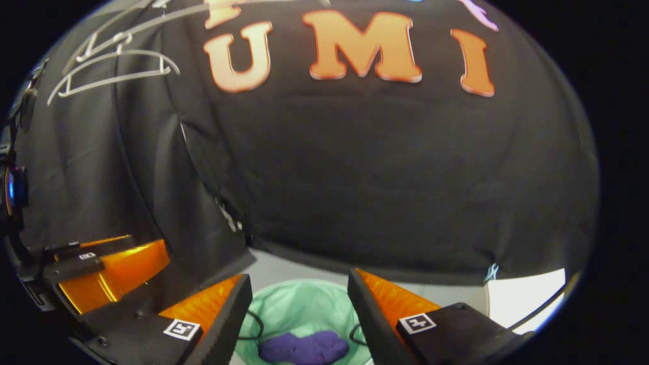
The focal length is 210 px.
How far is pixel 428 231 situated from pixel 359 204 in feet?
1.175

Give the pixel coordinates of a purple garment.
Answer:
(305,348)

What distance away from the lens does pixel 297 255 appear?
1071 millimetres

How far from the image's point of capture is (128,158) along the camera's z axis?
1.829 feet

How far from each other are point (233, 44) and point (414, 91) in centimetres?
68.9

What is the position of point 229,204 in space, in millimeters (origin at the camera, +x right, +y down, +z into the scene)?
(-520, 135, 1034)

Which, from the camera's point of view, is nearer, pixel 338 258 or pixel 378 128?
pixel 378 128

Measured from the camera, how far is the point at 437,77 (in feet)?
1.771

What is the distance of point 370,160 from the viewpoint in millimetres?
717

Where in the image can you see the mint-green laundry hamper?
(301, 304)

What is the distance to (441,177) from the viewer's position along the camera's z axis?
2.253 feet

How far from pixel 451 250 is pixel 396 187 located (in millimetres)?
516

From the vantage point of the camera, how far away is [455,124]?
604mm

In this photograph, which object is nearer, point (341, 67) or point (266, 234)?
point (341, 67)

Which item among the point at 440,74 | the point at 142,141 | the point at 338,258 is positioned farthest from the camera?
the point at 338,258

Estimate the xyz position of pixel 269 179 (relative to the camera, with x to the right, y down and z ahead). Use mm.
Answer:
(-234, -13, 857)

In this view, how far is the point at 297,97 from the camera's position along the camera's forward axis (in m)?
0.651

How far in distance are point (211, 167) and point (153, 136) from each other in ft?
1.165

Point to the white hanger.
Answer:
(107, 71)

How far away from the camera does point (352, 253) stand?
965mm
